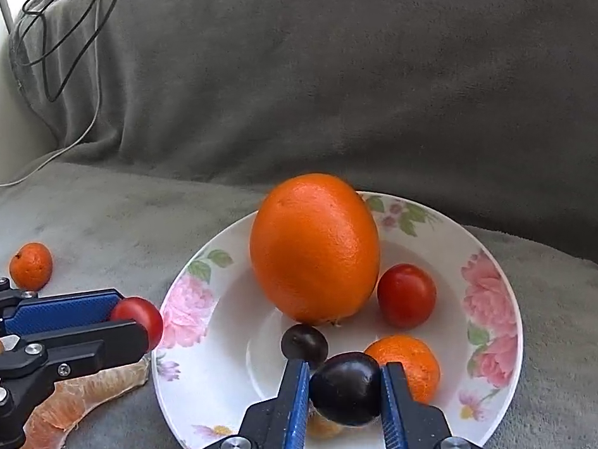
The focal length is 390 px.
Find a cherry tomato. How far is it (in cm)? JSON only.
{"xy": [407, 296], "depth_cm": 18.8}
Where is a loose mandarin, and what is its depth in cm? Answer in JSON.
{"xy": [30, 265], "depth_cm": 23.9}
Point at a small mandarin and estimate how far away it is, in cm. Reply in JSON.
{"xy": [416, 362], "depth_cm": 15.7}
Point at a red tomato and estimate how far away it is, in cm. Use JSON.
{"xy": [138, 318], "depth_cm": 14.7}
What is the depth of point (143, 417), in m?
0.183
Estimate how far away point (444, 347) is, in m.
0.186
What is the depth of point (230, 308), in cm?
21.0
